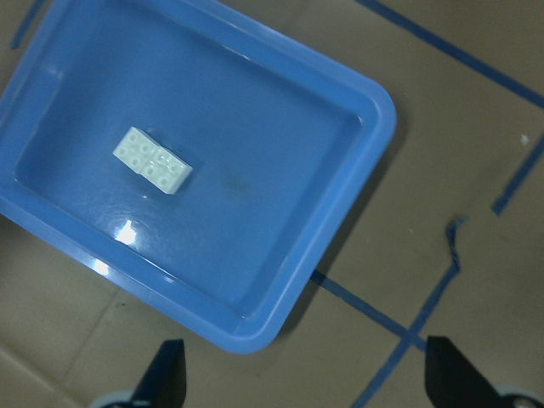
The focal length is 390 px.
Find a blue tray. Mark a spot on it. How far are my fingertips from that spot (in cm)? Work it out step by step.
Where the fingertips would meet: pixel (303, 349), depth ~ 16.0 cm
Blue tray: pixel (282, 131), depth ~ 36.8 cm
Ahead = object depth - fingertip depth = 36.8 - 16.0 = 20.8 cm
Right of the fingertips ~ -0.6 cm
Down from the fingertips ~ -12.6 cm
Total distance = sqrt(ahead**2 + right**2 + down**2) = sqrt(20.8**2 + (-0.6)**2 + (-12.6)**2) = 24.3 cm
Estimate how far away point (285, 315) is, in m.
0.334
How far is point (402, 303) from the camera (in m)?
0.354
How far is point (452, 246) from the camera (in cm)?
34.9
